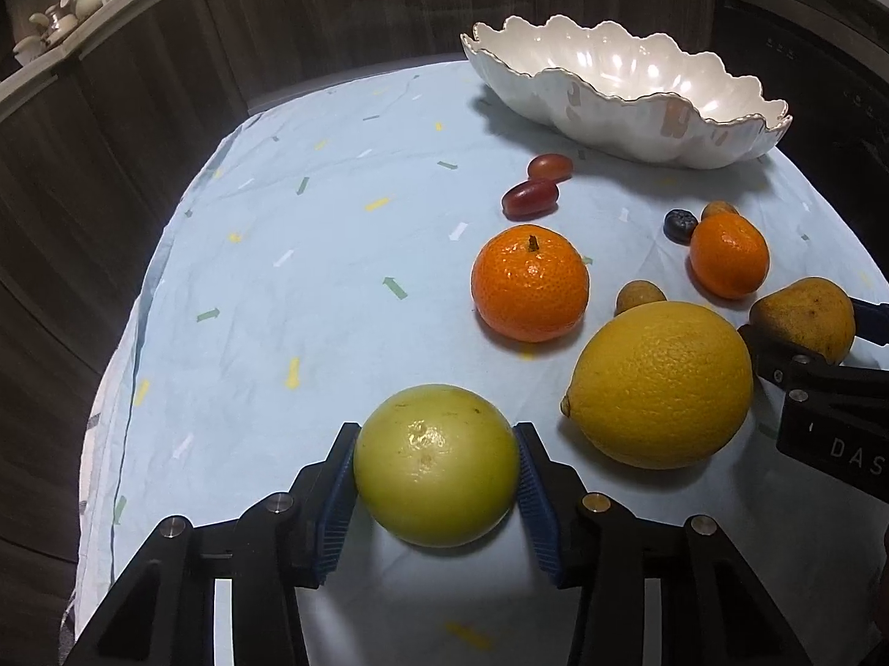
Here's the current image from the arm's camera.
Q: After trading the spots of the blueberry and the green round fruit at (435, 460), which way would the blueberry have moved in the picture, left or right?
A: left
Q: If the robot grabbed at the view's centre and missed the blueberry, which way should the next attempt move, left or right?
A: right
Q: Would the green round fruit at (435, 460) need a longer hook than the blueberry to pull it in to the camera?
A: no
